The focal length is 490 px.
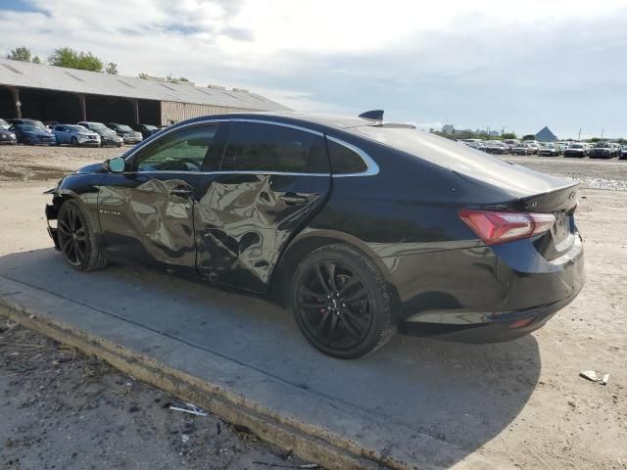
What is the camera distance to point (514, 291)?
2740 millimetres

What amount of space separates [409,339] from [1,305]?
3317 millimetres

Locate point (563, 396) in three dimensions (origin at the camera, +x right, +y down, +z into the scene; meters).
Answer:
(1.53, 0.98, 2.99)

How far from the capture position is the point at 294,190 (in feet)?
10.9

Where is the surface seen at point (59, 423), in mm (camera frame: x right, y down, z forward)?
(-1380, 1024, 2656)

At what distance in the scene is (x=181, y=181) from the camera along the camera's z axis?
12.9ft

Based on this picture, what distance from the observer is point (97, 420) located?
2.69m

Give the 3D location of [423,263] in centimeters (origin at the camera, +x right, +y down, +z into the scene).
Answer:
(64, 17, 286)

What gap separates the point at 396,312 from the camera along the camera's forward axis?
3.04 meters

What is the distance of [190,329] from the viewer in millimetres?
3668

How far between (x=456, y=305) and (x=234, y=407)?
138 centimetres

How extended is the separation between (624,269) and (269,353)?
4.45m

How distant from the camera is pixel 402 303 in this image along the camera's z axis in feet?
9.73

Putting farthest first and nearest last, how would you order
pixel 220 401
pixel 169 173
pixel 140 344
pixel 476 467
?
pixel 169 173
pixel 140 344
pixel 220 401
pixel 476 467

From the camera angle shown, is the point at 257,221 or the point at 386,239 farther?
the point at 257,221

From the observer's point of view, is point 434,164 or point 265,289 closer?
point 434,164

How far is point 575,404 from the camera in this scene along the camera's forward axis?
9.50 ft

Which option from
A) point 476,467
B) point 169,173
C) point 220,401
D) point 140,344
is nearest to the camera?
point 476,467

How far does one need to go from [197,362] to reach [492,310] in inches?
71.9

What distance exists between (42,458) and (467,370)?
8.22ft

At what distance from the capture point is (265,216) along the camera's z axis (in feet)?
11.4

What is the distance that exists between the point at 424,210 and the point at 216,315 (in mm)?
1968

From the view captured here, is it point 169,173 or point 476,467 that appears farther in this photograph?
point 169,173
